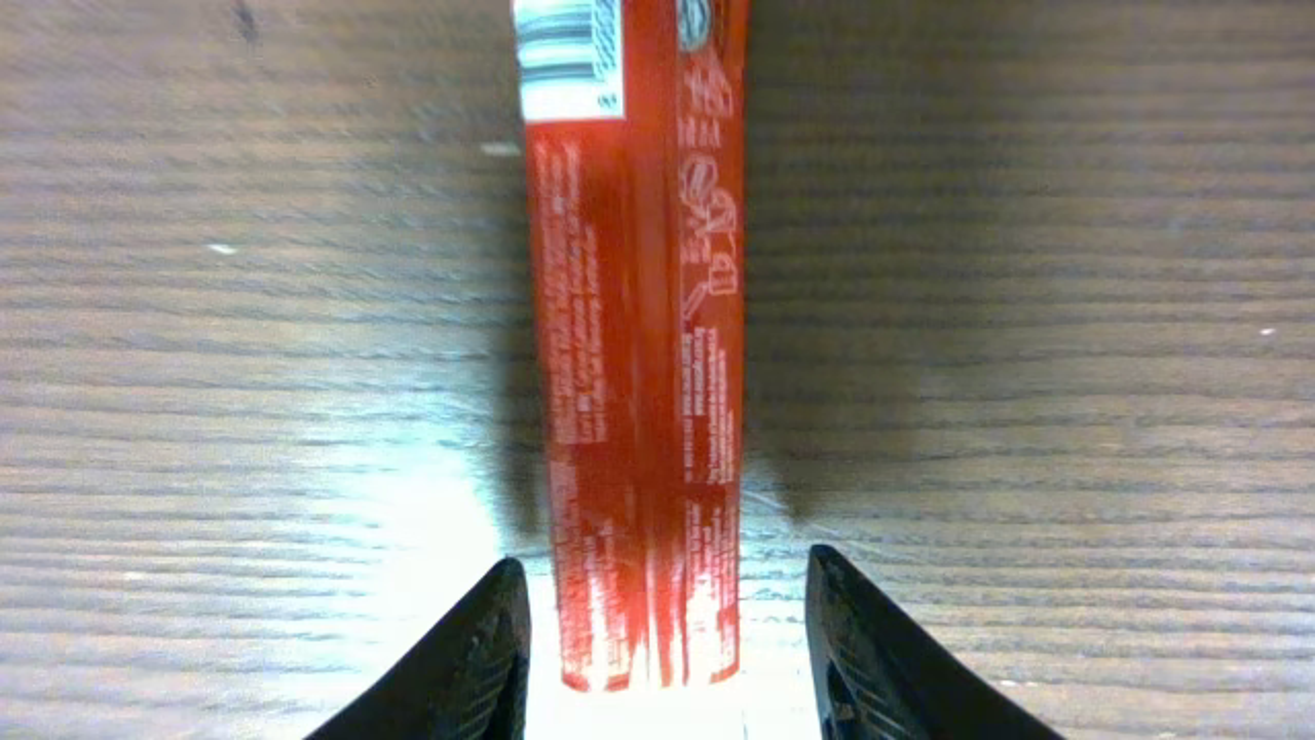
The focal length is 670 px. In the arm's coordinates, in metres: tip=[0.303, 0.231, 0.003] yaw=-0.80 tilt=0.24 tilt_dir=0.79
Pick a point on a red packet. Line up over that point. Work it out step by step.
Red packet: pixel (631, 62)
Spot straight below the gripper: (650, 612)
Error right in the picture ~ -0.002 m
Error up in the picture ~ 0.072 m
Picture right, in the arm's axes = (cos(yaw), sin(yaw)) = (cos(-0.80), sin(-0.80)) = (0.697, -0.717)
Picture up, in the arm's axes = (-sin(yaw), cos(yaw)) = (0.717, 0.697)
Move = error right * picture right + error up * picture up = -0.002 * (0.697, -0.717) + 0.072 * (0.717, 0.697) = (0.050, 0.052) m
Target = tip + move = (0.303, 0.231) + (0.050, 0.052) = (0.353, 0.283) m
Length of the move = sqrt(0.050**2 + 0.052**2) = 0.072 m
Lined up before the move (within 0.02 m)? 0.072 >= 0.02, so no
